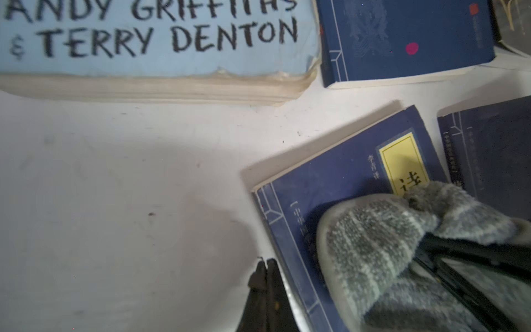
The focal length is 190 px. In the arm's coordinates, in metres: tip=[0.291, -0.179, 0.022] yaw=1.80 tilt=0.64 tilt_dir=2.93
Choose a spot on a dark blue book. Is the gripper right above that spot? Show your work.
Dark blue book: at (384, 159)
Spot straight below the gripper: (256, 257)
Error right in the picture: about 0.086 m
Error up in the picture: about 0.056 m
Picture right, in the arm's axes = (cos(yaw), sin(yaw)) = (cos(1.80), sin(1.80)) = (-0.227, 0.974)
Picture up, in the arm's axes = (-sin(yaw), cos(yaw)) = (-0.974, -0.227)
Move = error right * picture right + error up * picture up = 0.086 * (-0.227, 0.974) + 0.056 * (-0.974, -0.227) = (-0.074, 0.071) m
Goal = tip + move = (0.291, -0.179) + (-0.074, 0.071) = (0.217, -0.108) m
Distance to move = sqrt((-0.074)^2 + 0.071^2) = 0.103 m
Lined up (within 0.02 m)? 0.103 >= 0.02, so no
